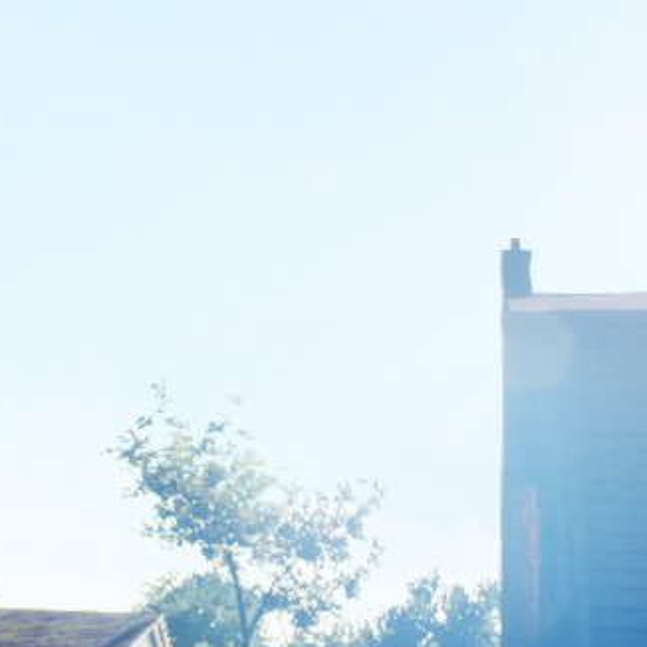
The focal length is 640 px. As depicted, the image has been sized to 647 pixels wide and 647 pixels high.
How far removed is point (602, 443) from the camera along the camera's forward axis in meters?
5.71

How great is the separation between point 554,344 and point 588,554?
7.43 ft

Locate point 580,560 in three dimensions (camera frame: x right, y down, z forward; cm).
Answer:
(224, 207, 501)

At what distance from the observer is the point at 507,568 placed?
9459 mm

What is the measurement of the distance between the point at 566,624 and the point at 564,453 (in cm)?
160

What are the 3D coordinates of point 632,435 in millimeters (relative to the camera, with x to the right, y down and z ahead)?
(3013, 1094, 5677)

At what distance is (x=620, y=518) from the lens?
17.2ft

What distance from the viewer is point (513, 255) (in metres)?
13.2

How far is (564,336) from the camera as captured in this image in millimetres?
6159

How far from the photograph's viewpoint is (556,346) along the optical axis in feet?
21.5

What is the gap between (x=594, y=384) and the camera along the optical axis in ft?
20.0

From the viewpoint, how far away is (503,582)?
935 centimetres

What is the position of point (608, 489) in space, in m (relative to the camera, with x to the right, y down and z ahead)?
(2.68, 1.56, 5.44)

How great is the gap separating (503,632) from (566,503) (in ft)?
15.3

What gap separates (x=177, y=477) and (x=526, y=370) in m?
36.4

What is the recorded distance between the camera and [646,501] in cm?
528
